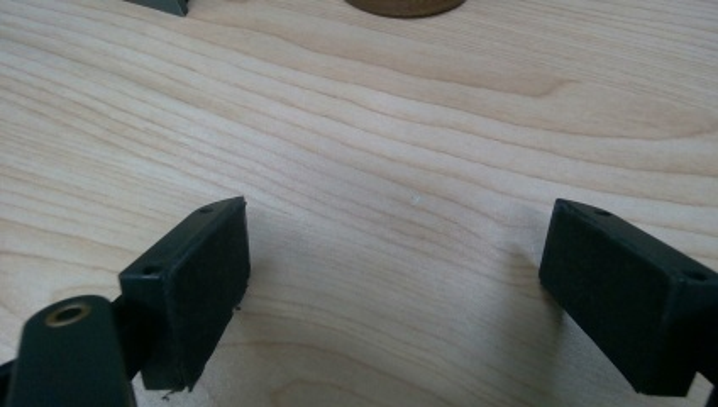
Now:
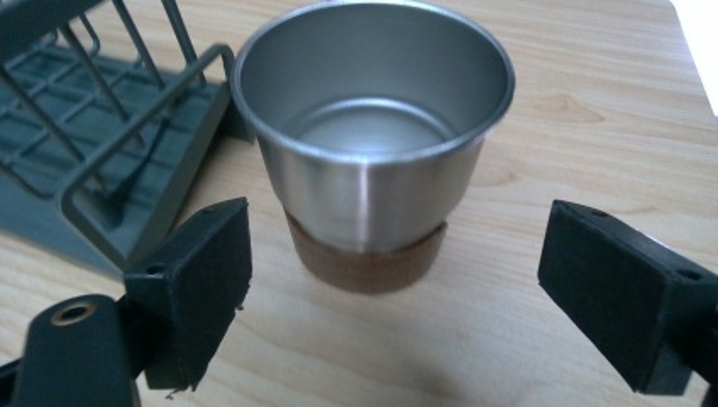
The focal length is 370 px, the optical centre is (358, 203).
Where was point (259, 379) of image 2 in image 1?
[301, 76]
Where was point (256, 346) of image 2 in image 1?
[296, 55]
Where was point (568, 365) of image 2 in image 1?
[600, 72]
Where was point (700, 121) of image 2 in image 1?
out of view
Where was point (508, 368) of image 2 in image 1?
[542, 72]
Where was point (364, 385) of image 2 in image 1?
[402, 81]
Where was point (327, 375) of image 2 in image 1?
[366, 74]
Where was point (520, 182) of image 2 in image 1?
out of view
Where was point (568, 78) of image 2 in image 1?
out of view
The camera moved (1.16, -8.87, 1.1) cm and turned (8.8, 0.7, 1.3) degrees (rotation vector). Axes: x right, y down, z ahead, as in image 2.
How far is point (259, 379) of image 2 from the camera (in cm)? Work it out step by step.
Match in image 1: (301, 76)
Lens distortion: small
Corrected for the turn = (301, 76) rotated by (-8.8, -0.7, -1.3) degrees = (297, 138)
Disparity in y = 138 - 379 = -241 px
Pixels from centre = 138 - 203 = -65 px
Depth = (focal length * move down - pixels from centre * move ahead) / disparity = (370 * (-8.87) - (-65) * 1.1) / (-241) = (-3281.9 - (-71.5)) / (-241) = -3210.4 / (-241) = 13.3 cm
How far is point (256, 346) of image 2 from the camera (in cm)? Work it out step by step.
Match in image 1: (296, 55)
Lens distortion: small
Corrected for the turn = (296, 55) rotated by (-8.8, -0.7, -1.3) degrees = (292, 119)
Disparity in y = 119 - 346 = -227 px
Pixels from centre = 119 - 203 = -84 px
Depth = (focal length * move down - pixels from centre * move ahead) / disparity = (370 * (-8.87) - (-84) * 1.1) / (-227) = (-3281.9 - (-92.4)) / (-227) = -3189.5 / (-227) = 14.1 cm
